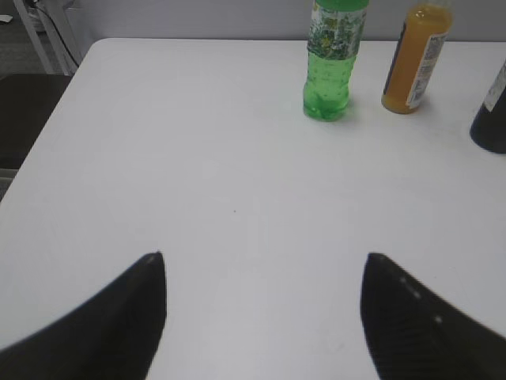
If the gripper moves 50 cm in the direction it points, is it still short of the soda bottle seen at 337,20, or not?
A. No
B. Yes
A
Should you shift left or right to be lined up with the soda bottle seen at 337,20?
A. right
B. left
A
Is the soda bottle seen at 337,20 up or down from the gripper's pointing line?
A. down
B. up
B
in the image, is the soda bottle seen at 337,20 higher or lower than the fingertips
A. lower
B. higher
B
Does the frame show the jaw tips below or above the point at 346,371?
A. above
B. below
A
